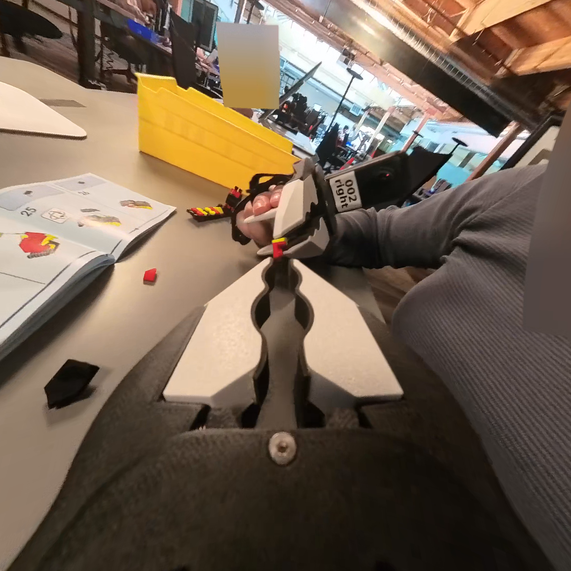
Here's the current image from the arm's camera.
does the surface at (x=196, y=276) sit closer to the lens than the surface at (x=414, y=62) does Yep
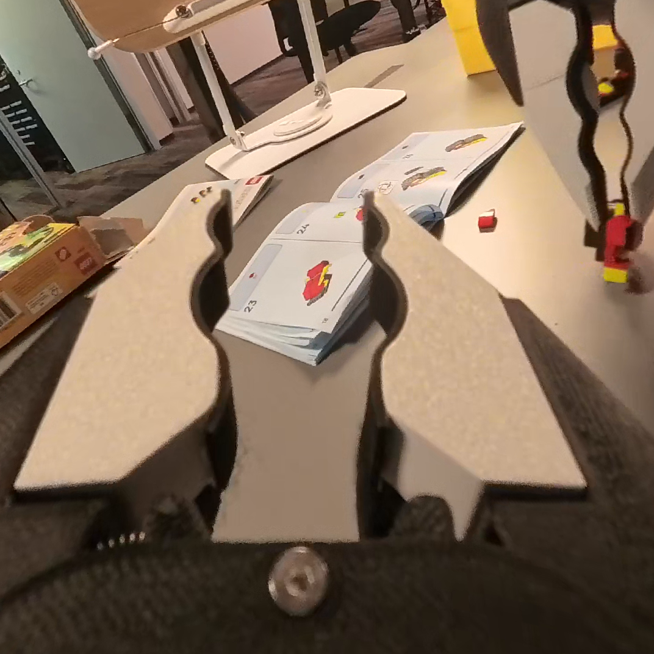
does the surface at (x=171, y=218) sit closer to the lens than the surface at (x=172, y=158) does Yep
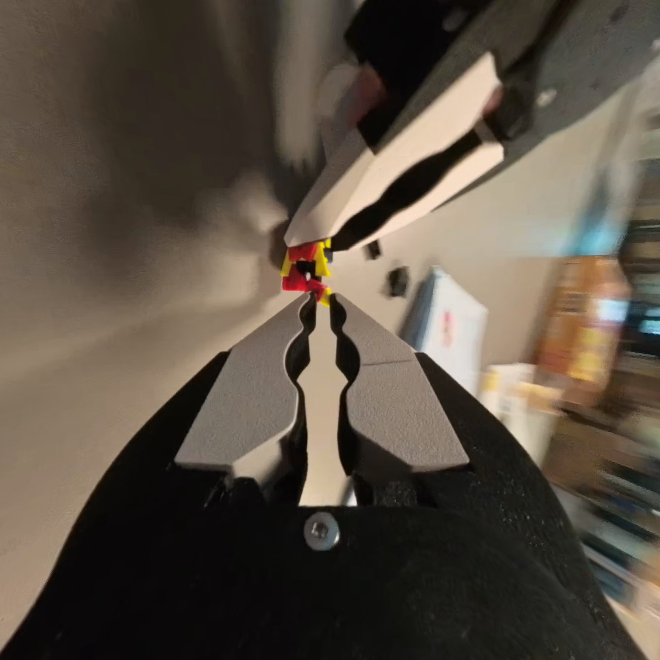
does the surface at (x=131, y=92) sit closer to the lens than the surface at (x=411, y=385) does Nope
